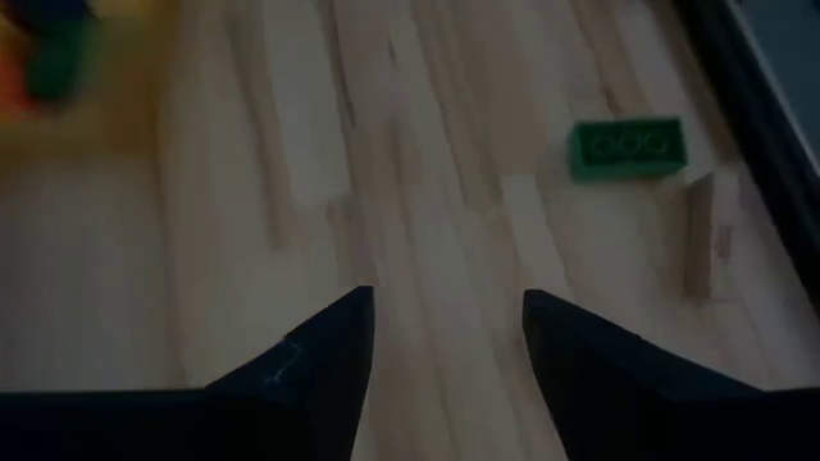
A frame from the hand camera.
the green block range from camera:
259 mm.
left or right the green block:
Right.
